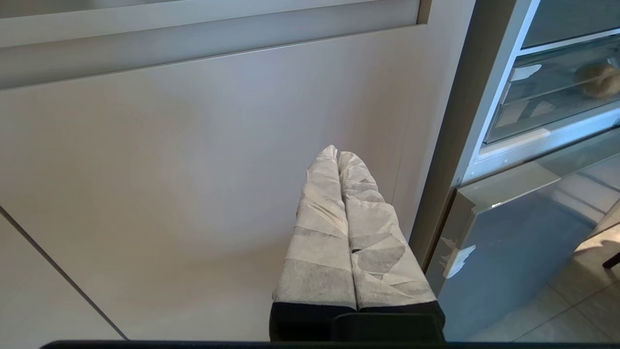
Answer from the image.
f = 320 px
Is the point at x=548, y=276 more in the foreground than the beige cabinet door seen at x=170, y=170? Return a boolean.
False

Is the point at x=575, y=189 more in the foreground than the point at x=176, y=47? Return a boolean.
False

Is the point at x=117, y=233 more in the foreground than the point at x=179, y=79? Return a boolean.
False

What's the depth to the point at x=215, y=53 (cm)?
29.9 cm

